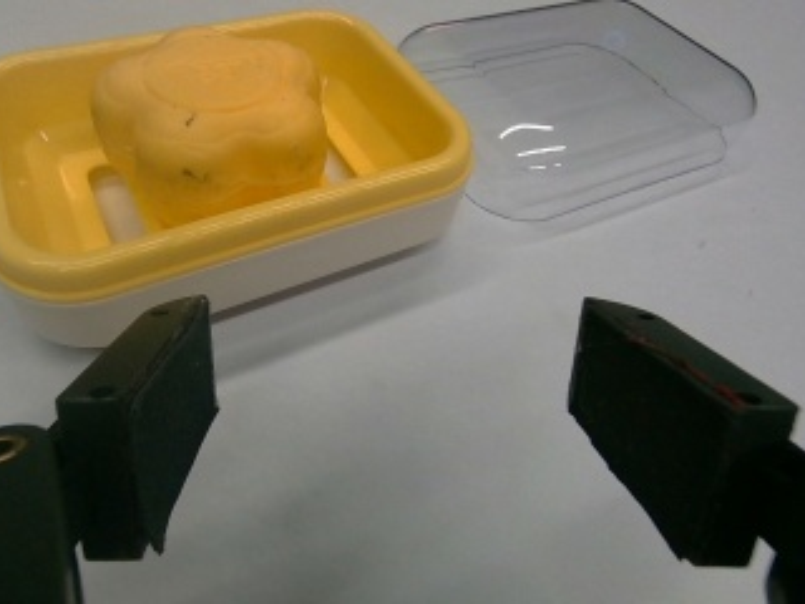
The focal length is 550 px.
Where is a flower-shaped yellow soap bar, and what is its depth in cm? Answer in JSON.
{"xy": [207, 119], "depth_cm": 13.3}
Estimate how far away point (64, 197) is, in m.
0.162
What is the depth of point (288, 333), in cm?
15.2
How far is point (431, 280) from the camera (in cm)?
16.9
